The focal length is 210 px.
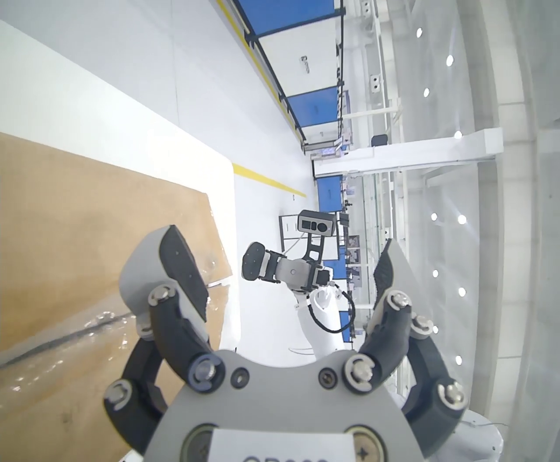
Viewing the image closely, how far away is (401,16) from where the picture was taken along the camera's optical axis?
4.66 metres

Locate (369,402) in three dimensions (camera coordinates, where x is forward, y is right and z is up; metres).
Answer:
(0.052, 0.022, -0.045)

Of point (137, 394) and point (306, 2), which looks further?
point (306, 2)

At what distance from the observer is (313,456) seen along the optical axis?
4.2 cm

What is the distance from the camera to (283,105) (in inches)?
152.41

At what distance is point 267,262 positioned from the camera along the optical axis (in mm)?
337

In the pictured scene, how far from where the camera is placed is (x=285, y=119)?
13.113 ft

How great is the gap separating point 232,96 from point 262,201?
1.18 metres

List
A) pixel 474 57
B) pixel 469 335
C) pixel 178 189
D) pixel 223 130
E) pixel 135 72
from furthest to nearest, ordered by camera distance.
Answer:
pixel 469 335 → pixel 474 57 → pixel 223 130 → pixel 135 72 → pixel 178 189

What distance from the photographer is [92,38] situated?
2.625 ft

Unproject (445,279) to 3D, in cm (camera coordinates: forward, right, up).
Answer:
(530.0, 421.5, -126.7)

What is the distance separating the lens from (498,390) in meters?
3.96

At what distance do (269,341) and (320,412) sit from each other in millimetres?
2834

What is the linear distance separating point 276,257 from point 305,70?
3627 mm

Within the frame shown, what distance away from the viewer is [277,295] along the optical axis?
2.96 metres

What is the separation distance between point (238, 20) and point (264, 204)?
6.792 ft

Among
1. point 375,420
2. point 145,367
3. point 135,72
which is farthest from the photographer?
point 135,72

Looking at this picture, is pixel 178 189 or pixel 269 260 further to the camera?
pixel 269 260

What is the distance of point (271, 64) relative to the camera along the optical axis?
2.86 metres

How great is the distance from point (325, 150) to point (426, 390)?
641.0 centimetres

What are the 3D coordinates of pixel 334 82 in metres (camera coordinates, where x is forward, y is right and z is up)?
(3.324, 0.811, 2.430)

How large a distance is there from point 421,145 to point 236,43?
4.11 meters

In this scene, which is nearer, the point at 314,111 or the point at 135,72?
the point at 135,72
